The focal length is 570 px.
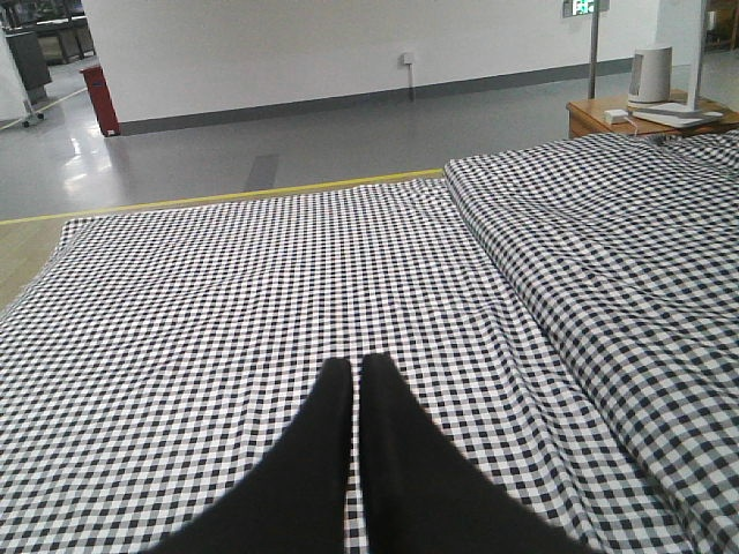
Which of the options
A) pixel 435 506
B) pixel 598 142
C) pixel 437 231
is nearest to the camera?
pixel 435 506

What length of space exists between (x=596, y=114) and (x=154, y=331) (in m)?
1.55

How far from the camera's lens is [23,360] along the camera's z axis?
38.00 inches

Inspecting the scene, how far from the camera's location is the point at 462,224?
1.25m

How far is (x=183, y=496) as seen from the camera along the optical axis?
2.180ft

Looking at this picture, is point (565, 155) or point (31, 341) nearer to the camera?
point (31, 341)

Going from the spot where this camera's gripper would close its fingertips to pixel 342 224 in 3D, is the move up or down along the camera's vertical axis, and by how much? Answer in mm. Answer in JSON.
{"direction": "up", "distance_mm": 99}

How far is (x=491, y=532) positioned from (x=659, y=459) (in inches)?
24.50

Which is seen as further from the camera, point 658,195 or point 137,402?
point 658,195

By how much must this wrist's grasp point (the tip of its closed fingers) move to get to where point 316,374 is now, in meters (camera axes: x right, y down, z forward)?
(-0.057, 0.147, 0.718)

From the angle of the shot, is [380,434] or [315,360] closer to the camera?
[380,434]

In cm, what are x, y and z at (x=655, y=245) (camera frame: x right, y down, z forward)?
(47.0, -1.4, 90.4)

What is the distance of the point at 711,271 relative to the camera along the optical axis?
807 millimetres

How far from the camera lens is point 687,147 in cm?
139.7

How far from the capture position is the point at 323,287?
106.7 cm

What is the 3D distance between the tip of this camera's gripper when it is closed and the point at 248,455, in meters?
0.64

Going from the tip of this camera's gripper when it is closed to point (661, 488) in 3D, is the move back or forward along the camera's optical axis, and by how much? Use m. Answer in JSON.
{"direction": "forward", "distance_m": 0.460}

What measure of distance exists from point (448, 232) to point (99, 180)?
315.8 centimetres

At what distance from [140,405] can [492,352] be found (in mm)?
512

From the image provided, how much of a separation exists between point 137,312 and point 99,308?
0.09 metres

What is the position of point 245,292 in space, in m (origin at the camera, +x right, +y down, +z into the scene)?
(-0.210, 0.073, 1.089)

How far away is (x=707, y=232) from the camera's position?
35.54 inches

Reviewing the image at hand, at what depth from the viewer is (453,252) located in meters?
1.14

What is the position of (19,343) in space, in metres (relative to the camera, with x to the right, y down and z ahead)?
(-0.594, 0.157, 1.018)

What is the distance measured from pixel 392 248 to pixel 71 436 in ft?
2.17

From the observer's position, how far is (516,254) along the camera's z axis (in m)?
0.99

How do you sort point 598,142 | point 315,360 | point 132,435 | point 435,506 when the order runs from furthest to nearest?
point 598,142, point 315,360, point 132,435, point 435,506
